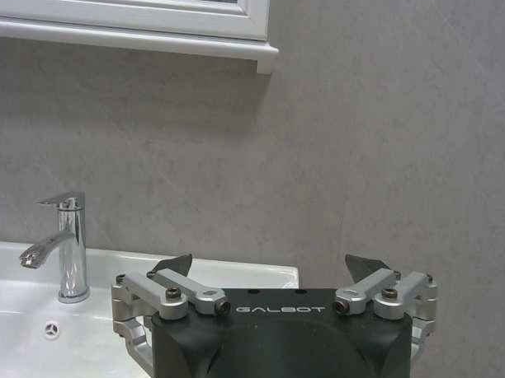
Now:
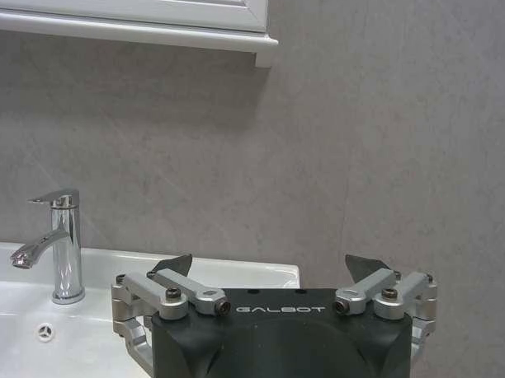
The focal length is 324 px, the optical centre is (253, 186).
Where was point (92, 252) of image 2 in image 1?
[96, 252]
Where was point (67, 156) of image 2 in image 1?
[73, 159]
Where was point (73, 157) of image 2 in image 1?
[79, 160]
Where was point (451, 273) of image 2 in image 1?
[448, 275]
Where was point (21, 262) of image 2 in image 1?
[29, 262]
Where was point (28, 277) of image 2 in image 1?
[35, 276]
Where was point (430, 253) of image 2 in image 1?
[427, 256]
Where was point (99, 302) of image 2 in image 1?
[103, 301]
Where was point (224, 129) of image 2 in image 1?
[226, 134]
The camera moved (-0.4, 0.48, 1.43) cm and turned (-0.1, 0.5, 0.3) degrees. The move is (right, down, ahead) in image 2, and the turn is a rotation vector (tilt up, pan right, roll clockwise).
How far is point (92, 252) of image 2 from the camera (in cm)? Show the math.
In image 1: (96, 252)
Lens distortion: small
With the camera's turn undone = (96, 252) rotated by (0.1, -0.5, -0.3) degrees = (93, 253)
Parallax in x = 93 - 92 = 1 px, too small to triangulate
Depth by eye ~ 60.2 cm
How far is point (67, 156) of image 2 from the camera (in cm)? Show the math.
In image 1: (73, 159)
Lens distortion: small
With the camera's turn undone = (73, 159) rotated by (0.1, -0.5, -0.3) degrees = (69, 159)
Parallax in y = 159 - 156 = 3 px, too small to triangulate
Depth by eye ~ 59.7 cm
